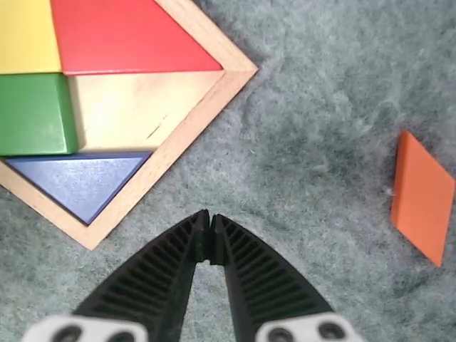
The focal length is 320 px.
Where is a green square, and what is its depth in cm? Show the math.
Location: (37, 119)
Edge pixels: (36, 74), (39, 154)
Apparent span = sqrt((39 - 36)**2 + (154 - 74)**2) = 80 px
True span ~ 3.5 cm
Distance from the camera = focal length * true span / apparent span = 320 * 3.5 / 80 = 14.0 cm
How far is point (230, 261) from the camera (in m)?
0.101
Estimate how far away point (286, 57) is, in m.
0.143
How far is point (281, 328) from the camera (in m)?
0.073
